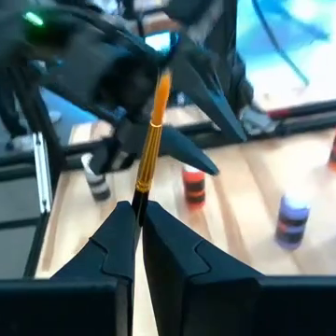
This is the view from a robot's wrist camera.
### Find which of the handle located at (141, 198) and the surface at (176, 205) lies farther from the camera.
The surface at (176, 205).

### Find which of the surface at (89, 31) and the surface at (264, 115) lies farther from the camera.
The surface at (264, 115).

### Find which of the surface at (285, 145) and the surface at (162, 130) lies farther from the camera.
The surface at (285, 145).

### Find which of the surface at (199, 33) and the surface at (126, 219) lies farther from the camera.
The surface at (199, 33).

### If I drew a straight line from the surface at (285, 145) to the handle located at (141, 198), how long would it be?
56.2 cm.

